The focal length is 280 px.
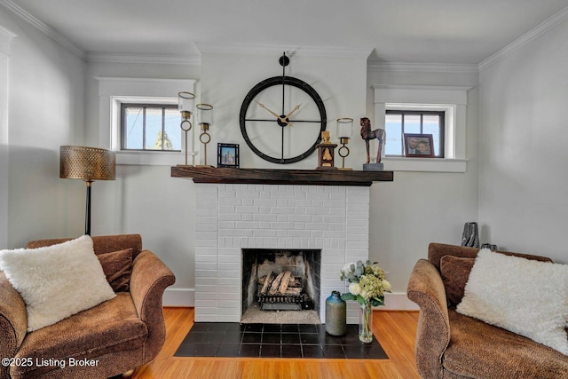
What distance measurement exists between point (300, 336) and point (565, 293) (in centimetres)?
167

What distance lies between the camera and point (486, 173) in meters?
2.71

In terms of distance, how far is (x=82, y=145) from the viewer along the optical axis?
272cm

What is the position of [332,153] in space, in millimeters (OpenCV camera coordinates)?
(412, -310, 2391)

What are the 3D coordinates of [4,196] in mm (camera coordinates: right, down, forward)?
(-1940, 49, 1952)

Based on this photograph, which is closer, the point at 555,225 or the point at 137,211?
the point at 555,225

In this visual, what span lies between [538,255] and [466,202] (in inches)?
29.7

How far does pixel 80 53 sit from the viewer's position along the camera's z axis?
2635 millimetres

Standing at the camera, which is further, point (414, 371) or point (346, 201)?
point (346, 201)

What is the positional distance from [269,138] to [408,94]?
4.85ft

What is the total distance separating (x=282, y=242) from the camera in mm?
2426

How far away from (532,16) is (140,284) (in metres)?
3.29

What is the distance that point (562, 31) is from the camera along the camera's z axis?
200 cm

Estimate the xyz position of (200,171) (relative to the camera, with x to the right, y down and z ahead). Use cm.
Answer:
(-66, -14, 221)

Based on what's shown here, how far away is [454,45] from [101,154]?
3134mm

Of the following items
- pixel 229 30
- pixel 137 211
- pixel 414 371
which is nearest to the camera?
pixel 414 371

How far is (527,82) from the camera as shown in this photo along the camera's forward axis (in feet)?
7.45

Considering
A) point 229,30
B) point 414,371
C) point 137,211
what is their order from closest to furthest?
point 414,371 → point 229,30 → point 137,211

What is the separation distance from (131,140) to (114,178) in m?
0.51

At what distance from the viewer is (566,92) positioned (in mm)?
1958

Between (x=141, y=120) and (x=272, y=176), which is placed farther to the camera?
(x=141, y=120)

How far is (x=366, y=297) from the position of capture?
2074 millimetres

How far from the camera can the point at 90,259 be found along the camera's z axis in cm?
191
